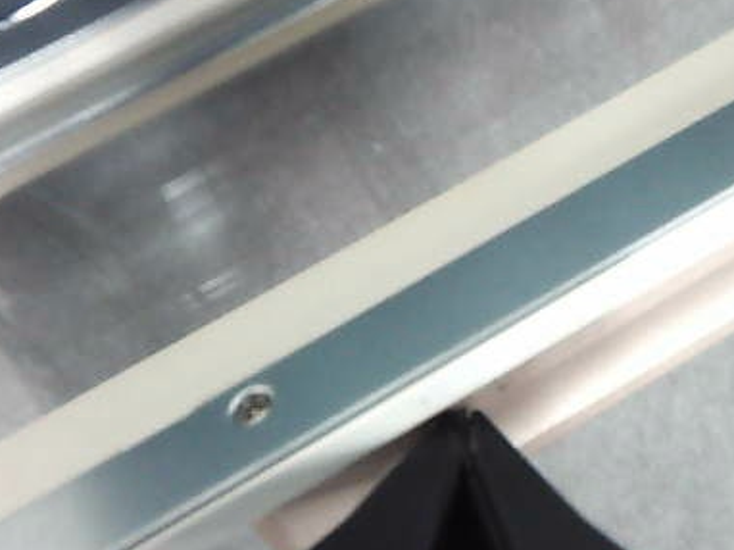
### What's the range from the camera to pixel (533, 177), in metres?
0.146 m.

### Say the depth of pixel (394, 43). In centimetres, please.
22.7 cm.

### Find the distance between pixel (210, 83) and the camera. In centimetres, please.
25.6 cm.

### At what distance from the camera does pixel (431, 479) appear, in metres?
0.106 m.

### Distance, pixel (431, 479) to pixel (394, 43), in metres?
0.149 m.

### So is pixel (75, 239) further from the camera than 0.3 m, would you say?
No.

